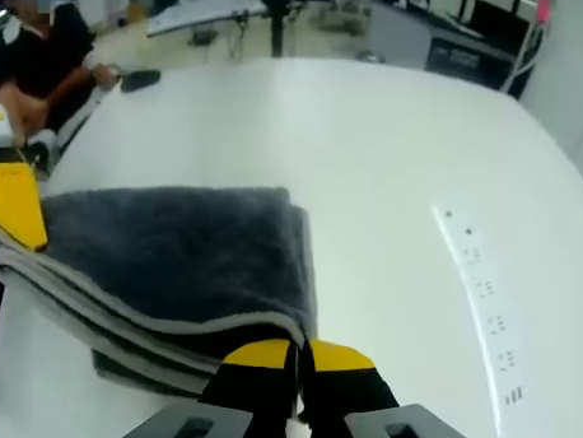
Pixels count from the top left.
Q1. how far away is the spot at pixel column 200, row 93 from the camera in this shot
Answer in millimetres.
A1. Around 447 millimetres.

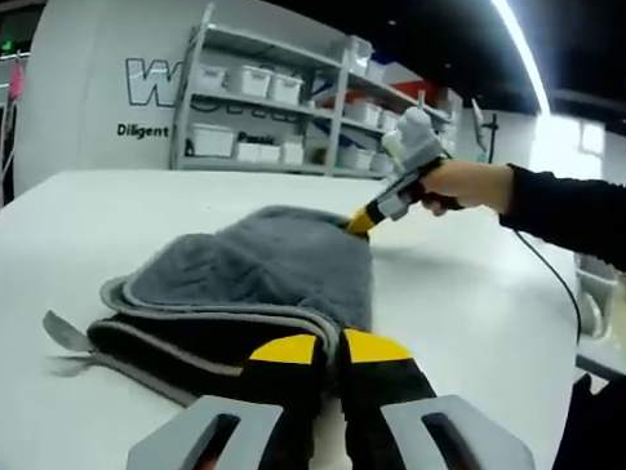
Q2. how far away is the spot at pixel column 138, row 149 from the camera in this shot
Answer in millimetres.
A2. Around 2131 millimetres.

